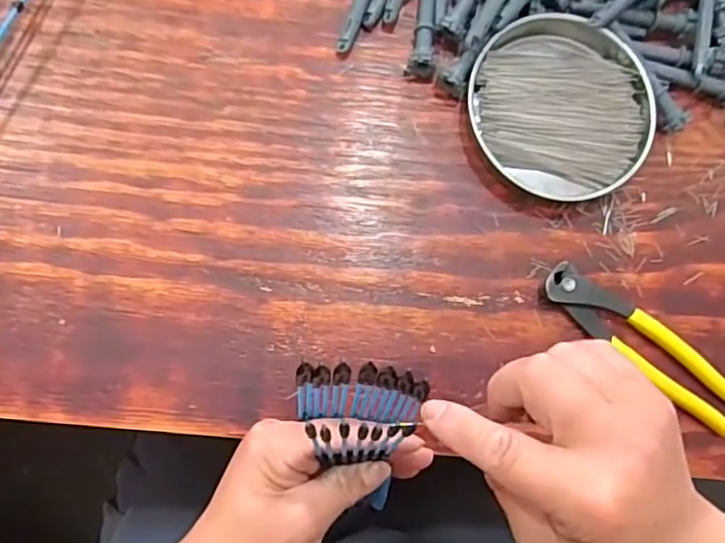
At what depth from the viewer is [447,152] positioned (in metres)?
0.451

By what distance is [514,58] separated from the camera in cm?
45.6

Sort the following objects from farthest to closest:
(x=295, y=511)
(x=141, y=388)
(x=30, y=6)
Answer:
(x=30, y=6) → (x=141, y=388) → (x=295, y=511)

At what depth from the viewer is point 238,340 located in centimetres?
40.8

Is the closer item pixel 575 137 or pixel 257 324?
pixel 257 324

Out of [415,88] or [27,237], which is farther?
[415,88]

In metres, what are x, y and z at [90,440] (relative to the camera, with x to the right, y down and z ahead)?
(-0.464, 0.290, 1.080)

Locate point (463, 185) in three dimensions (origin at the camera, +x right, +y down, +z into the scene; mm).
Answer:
(72, -60, 446)

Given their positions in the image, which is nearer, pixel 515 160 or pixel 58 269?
pixel 58 269

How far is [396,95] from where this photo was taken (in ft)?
1.500

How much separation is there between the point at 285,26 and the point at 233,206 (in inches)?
5.33

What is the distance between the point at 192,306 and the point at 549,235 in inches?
9.77

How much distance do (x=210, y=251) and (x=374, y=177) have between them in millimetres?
123

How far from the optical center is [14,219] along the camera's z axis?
0.410m

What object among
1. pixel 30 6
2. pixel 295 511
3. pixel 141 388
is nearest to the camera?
pixel 295 511

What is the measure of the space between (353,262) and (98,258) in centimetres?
16.2

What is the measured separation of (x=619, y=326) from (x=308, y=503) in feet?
0.848

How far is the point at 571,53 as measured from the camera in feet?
1.570

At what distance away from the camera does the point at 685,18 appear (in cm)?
46.9

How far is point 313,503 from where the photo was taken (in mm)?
294

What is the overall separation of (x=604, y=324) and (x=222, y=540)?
28.7cm

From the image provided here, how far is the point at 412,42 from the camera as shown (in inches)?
18.27

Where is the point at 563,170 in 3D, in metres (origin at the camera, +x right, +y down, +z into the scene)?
(0.142, -0.070, 0.444)
